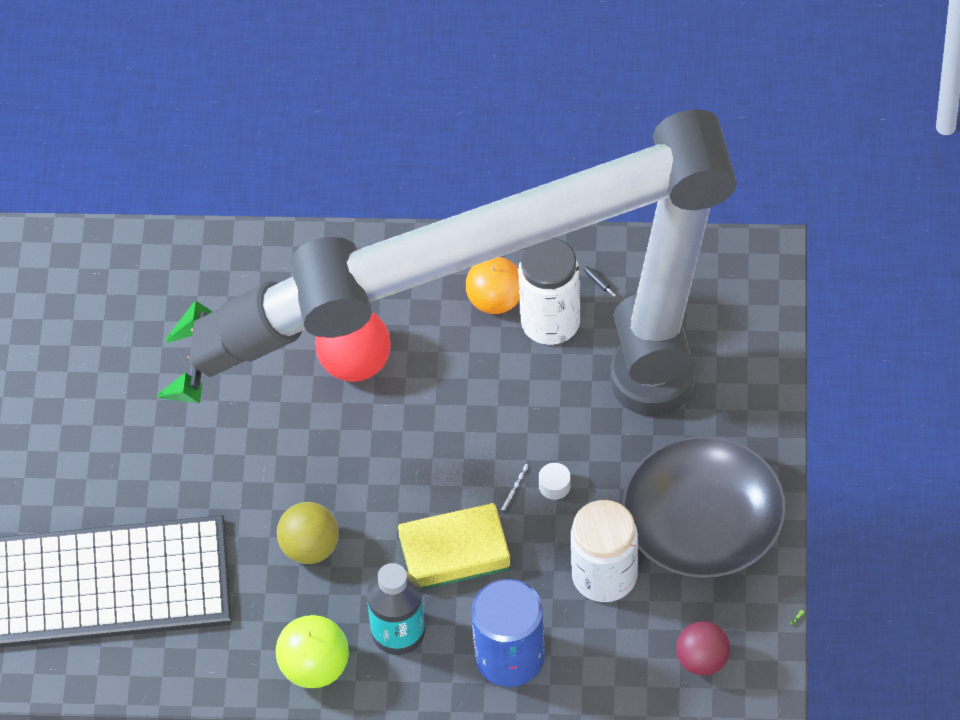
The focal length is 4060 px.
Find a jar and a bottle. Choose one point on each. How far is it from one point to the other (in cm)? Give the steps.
Jar: pixel (549, 291), depth: about 442.3 cm
Bottle: pixel (395, 610), depth: about 424.2 cm
Offset in the image plane: about 37.4 cm
Depth offset = 442.3 - 424.2 = 18.1 cm
Total distance = sqrt(offset in the image plane^2 + depth offset^2) = sqrt(37.4^2 + 18.1^2) = 41.5 cm
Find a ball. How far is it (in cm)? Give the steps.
Pixel: (703, 648)
Edges: (676, 649), (729, 649)
Size in the image = 729 - 676 = 53 px
Real size: about 5.5 cm
Distance = focal length * real size / size in the image = 4060 * 5.5 / 53 = 421.3 cm
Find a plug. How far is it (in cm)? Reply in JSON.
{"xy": [598, 280], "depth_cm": 454.8}
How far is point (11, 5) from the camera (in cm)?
591.0
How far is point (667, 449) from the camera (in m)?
4.40
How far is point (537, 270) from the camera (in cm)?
441.7
